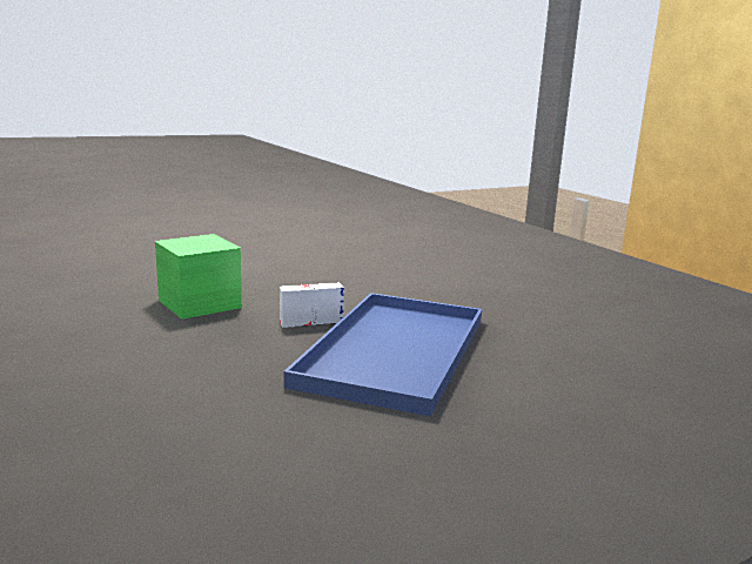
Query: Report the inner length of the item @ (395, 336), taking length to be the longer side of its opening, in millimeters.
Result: 169 millimetres
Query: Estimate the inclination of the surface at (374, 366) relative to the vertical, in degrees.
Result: 90°
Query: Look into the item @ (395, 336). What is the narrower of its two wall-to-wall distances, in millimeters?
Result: 94 millimetres
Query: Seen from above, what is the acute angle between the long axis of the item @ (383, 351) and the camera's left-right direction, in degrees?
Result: 72°
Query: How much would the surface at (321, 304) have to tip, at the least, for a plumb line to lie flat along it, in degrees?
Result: 0°
